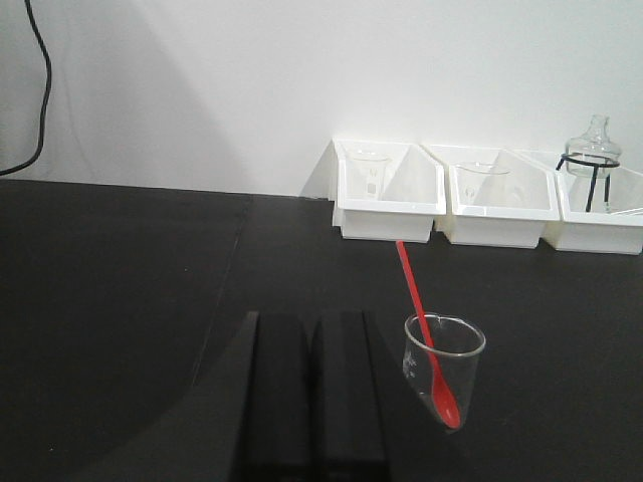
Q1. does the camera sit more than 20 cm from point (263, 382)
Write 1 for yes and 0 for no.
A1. 0

